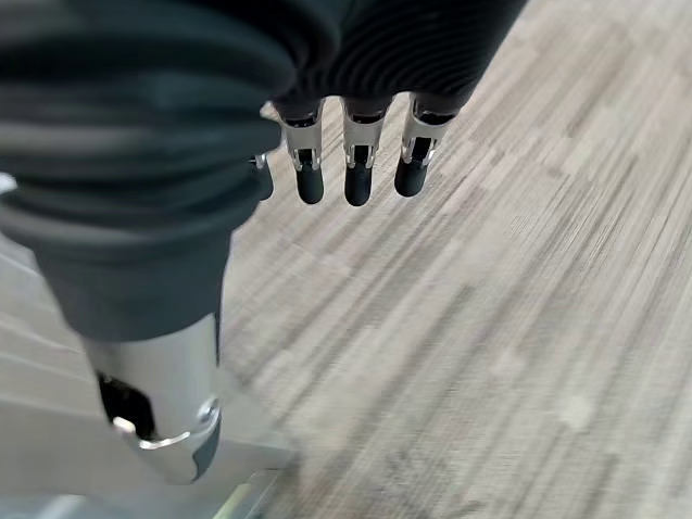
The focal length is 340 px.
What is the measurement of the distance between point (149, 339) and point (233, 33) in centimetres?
5.1

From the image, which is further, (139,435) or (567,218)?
(567,218)

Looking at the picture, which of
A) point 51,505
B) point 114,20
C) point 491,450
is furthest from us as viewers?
point 491,450

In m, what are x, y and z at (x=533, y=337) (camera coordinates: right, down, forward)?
(0.296, 0.124, 0.553)

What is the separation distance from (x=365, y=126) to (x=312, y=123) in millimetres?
22

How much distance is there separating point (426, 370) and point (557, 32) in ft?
2.81

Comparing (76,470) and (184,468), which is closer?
(184,468)

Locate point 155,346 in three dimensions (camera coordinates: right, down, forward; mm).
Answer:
(-36, 16, 62)

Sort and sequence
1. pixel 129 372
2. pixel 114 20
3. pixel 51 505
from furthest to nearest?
pixel 51 505 → pixel 129 372 → pixel 114 20

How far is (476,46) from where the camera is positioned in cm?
7.2

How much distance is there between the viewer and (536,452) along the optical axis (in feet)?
1.57

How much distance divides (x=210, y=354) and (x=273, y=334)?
55.0cm

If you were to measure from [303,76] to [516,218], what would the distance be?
2.164 feet

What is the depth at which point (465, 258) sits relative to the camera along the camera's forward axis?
0.62 m

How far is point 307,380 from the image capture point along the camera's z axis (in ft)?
1.83

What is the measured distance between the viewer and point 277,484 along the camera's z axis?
0.48m

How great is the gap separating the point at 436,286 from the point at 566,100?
49.8 cm

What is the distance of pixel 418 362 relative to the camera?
0.55 meters

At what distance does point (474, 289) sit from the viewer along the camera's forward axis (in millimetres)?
596

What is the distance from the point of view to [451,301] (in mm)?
591

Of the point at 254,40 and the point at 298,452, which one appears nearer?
the point at 254,40

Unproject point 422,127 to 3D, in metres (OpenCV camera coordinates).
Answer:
(0.028, -0.049, 0.133)

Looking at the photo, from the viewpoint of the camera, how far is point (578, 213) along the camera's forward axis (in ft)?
2.09
